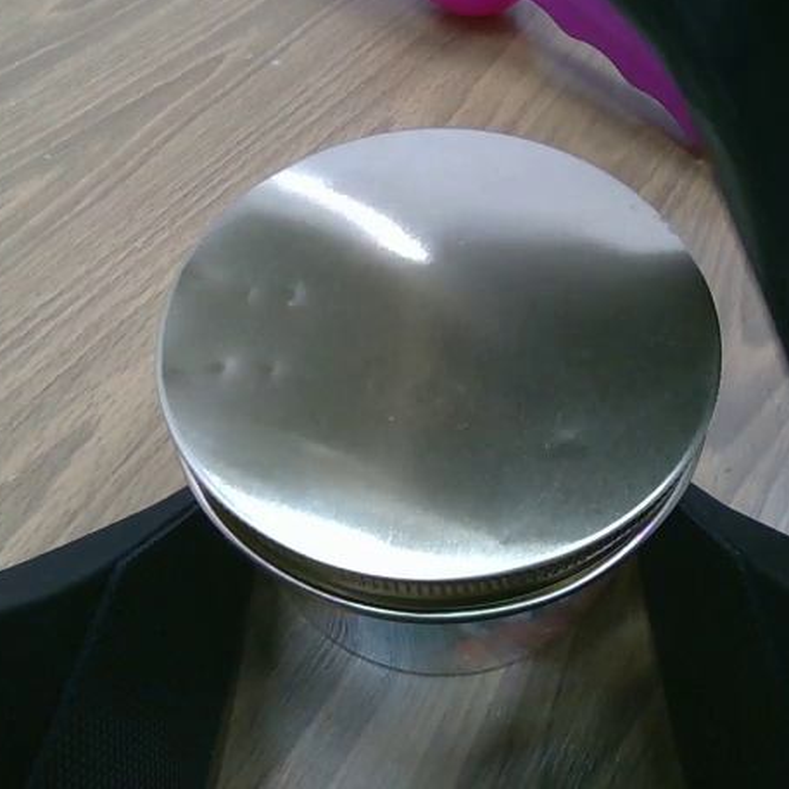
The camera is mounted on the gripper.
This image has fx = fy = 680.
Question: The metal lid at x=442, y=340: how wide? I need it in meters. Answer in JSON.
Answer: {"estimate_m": 0.078}

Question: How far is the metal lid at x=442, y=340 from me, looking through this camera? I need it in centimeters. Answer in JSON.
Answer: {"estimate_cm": 9.5}

